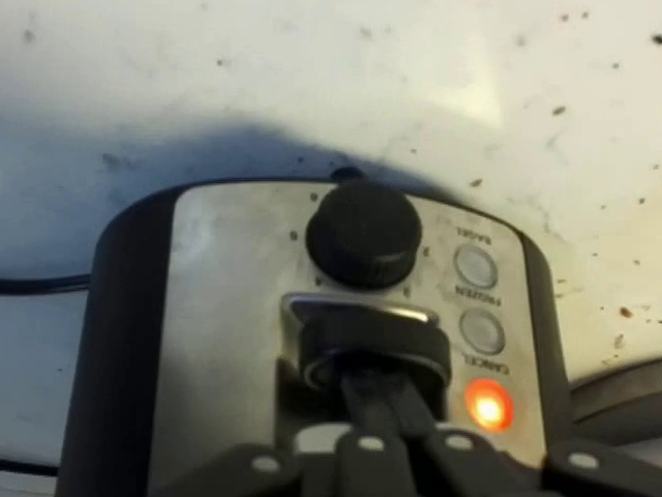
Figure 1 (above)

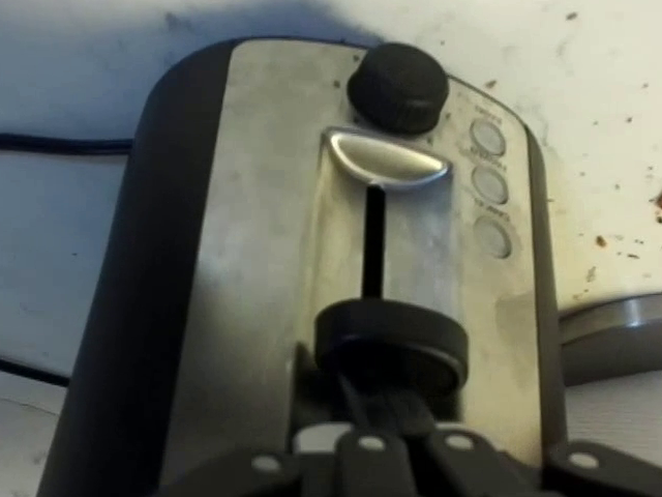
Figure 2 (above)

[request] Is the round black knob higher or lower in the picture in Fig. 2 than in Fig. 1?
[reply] Higher
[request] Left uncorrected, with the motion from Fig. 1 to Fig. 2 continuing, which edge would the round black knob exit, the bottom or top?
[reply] Top
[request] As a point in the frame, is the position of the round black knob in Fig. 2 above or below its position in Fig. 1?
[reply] Above
